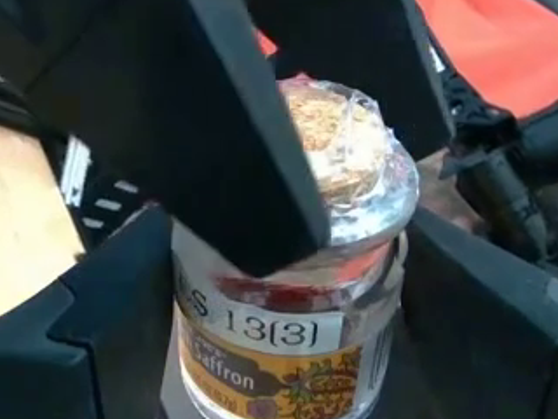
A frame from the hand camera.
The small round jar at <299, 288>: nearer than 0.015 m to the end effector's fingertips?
No

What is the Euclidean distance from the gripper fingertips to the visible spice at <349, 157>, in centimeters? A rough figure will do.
3 cm

